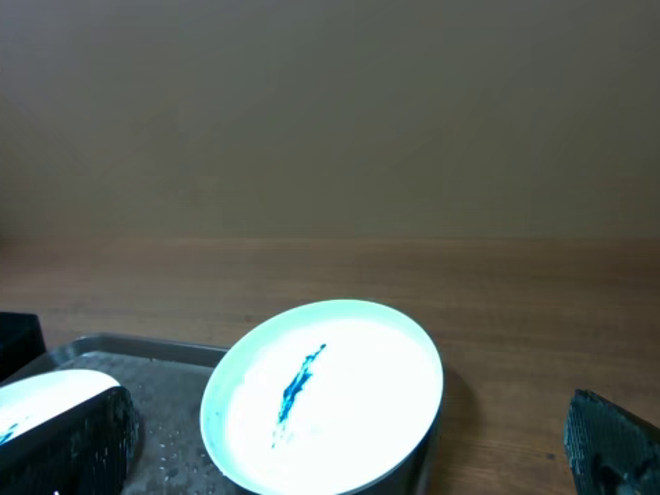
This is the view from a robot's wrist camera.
- forward distance from the fingertips along the gripper's pointing direction to the smooth round white plate located at [22, 404]: 222 millimeters.
- the smooth round white plate located at [22, 404] left/right of gripper: Left.
